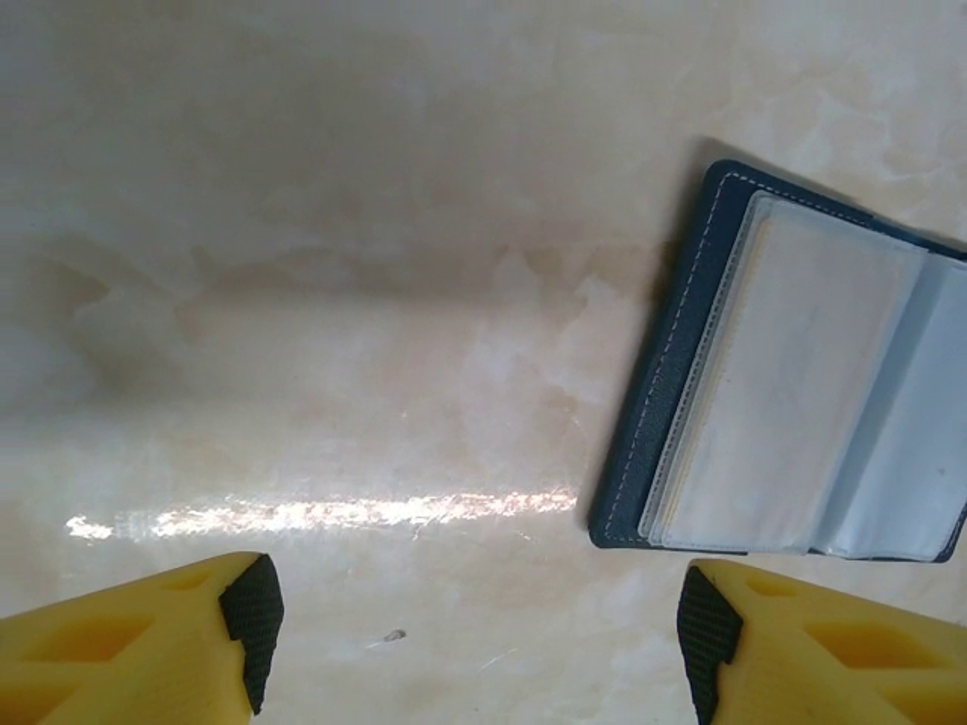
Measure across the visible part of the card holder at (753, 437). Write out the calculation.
Physical span ~ 9.9 cm
Edge pixels: (766, 550), (869, 215)
Apparent span = sqrt((869 - 766)**2 + (550 - 215)**2) = 350 px
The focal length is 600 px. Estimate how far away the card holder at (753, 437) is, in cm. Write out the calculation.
Depth = focal length * physical span / apparent span = 600 * 9.9 / 350 = 17.0 cm
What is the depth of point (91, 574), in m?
0.124
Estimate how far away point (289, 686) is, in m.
0.147
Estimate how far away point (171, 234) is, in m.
0.112
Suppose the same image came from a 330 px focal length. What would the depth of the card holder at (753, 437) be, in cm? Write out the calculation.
Depth = focal length * physical span / apparent span = 330 * 9.9 / 350 = 9.3 cm
